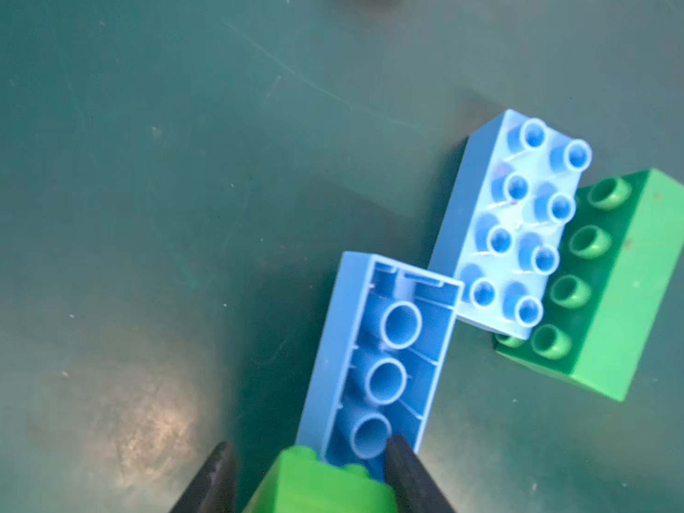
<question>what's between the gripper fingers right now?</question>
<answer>a green toy brick</answer>
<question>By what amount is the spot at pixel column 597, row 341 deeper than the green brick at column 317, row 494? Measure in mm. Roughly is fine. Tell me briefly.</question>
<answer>38 mm farther.</answer>
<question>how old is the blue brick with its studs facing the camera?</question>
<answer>can't tell from a photo</answer>
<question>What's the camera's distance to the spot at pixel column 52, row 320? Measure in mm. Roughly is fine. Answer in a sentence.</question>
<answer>It's about 92 mm away.</answer>
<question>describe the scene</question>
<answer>Toy building bricks sit on a dark green, lightly scratched surface. Two are light blue, one showing its studs and the other its hollow underside, and a green one lies on its side at the right. Another green brick is at the bottom edge between the dark gripper fingers.</answer>
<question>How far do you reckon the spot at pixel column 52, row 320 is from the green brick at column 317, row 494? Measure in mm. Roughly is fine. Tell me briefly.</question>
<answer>About 100 mm apart.</answer>
